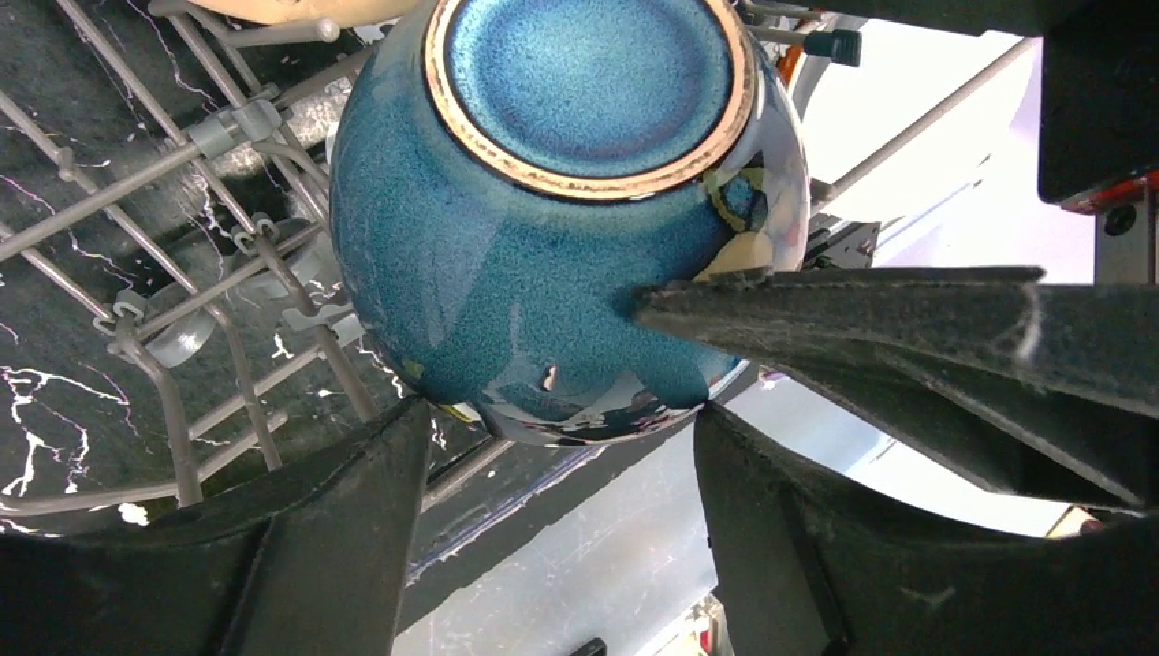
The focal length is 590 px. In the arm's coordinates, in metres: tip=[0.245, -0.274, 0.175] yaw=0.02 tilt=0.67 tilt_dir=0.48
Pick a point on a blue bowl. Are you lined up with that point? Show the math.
Blue bowl: at (569, 157)
Where the gripper would land if lowered straight down: (350, 203)
Offset right in the picture ≈ -0.006 m, ignoring height (the point only appears right of the landing spot because of the viewpoint)
Offset up in the picture ≈ 0.067 m
Picture right, in the arm's axes = (cos(yaw), sin(yaw)) = (cos(0.02), sin(0.02)) = (1.000, 0.020)
Picture up, in the arm's axes = (-sin(yaw), cos(yaw)) = (-0.020, 1.000)
Move = offset right * picture right + offset up * picture up = -0.006 * (1.000, 0.020) + 0.067 * (-0.020, 1.000) = (-0.007, 0.067) m
New position = tip + move = (0.245, -0.274) + (-0.007, 0.067) = (0.238, -0.207) m
Distance to move = sqrt((-0.007)^2 + 0.067^2) = 0.067 m
Lined up (within 0.02 m)? 0.067 >= 0.02, so no
